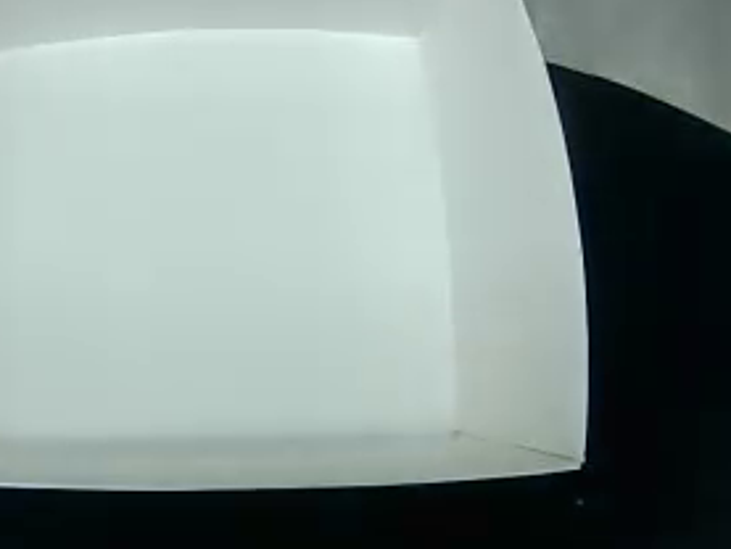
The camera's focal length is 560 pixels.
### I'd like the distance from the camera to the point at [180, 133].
0.357m

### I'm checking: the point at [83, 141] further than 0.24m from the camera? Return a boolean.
true

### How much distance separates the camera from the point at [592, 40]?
1.581m

